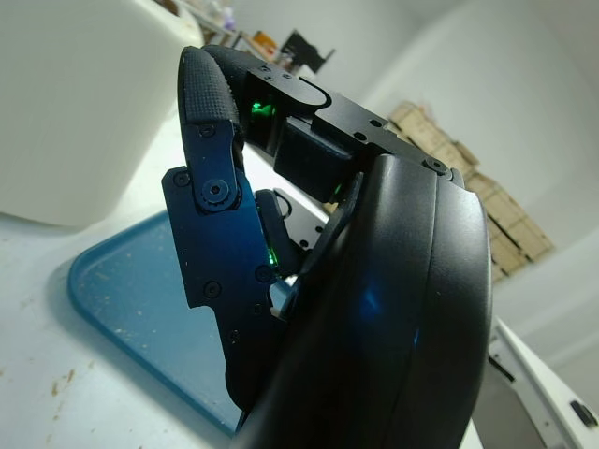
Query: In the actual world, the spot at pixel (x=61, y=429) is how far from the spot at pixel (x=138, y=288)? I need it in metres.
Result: 0.092 m
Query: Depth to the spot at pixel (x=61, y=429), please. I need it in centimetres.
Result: 13.7 cm
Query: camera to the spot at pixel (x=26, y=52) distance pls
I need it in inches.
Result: 5.0 in
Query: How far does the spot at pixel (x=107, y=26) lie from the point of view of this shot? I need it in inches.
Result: 5.1 in
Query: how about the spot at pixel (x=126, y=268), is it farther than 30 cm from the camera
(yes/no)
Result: no
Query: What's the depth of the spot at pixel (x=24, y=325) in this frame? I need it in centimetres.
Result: 15.7 cm
